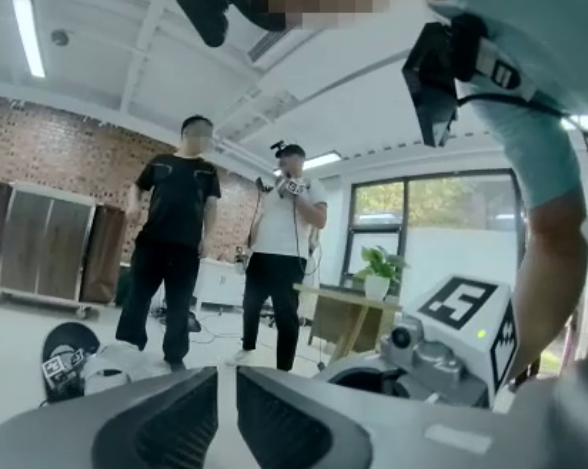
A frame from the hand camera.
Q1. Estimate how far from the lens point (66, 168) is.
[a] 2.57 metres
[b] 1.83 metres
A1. [b] 1.83 metres

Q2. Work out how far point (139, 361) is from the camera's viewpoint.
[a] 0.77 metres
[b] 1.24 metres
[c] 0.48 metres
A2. [c] 0.48 metres

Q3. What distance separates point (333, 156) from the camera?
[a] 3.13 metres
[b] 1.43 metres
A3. [a] 3.13 metres

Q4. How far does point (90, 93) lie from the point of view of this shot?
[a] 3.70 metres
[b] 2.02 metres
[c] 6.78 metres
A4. [b] 2.02 metres

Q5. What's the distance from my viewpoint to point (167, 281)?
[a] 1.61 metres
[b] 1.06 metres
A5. [b] 1.06 metres

